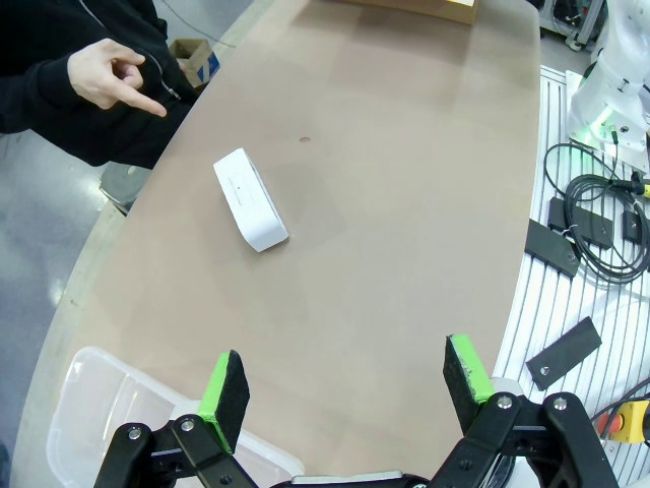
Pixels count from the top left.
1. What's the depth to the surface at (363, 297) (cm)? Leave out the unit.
46.4
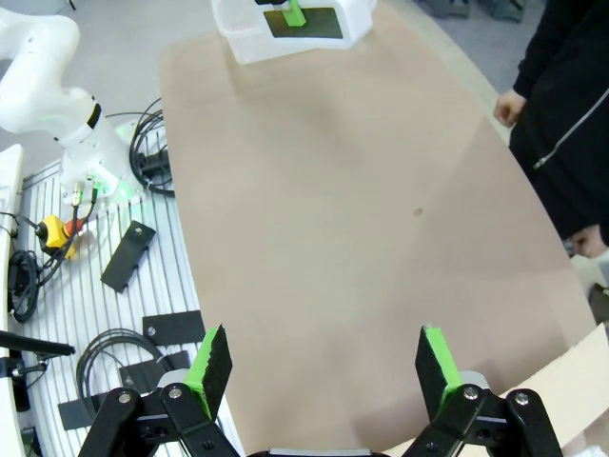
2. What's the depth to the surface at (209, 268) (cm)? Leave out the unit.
49.5
